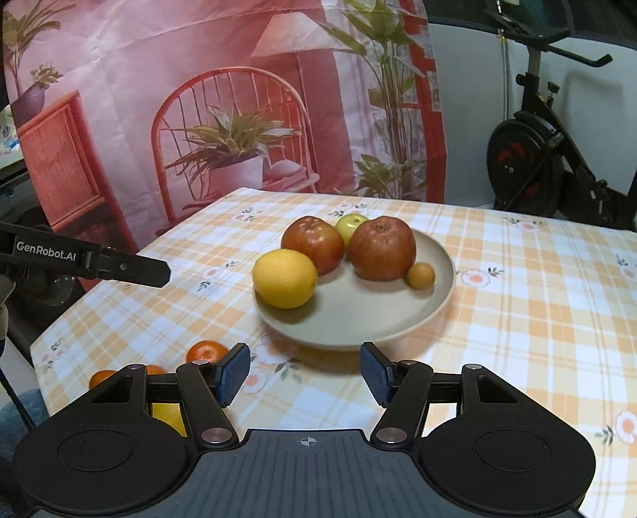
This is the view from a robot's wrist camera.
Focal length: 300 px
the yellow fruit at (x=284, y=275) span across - 2.3 inches
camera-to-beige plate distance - 10.6 inches
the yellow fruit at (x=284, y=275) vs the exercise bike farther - the exercise bike
